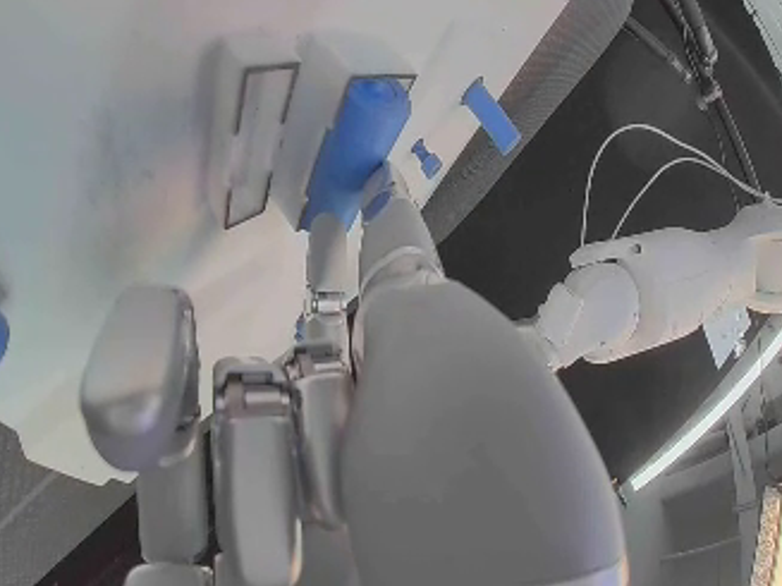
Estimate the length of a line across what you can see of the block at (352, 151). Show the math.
True size ~ 2.3 cm
Opposite edges: (323, 139), (382, 165)
Apparent size = sqrt((382 - 323)**2 + (165 - 139)**2) = 64 px
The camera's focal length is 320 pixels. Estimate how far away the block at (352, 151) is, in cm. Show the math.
Distance from the camera = focal length * true size / apparent size = 320 * 2.3 / 64 = 11.5 cm
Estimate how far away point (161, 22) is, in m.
0.051
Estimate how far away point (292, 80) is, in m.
0.081
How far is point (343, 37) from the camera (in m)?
0.094
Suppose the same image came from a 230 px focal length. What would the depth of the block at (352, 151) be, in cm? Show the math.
Distance from the camera = focal length * true size / apparent size = 230 * 2.3 / 64 = 8.3 cm
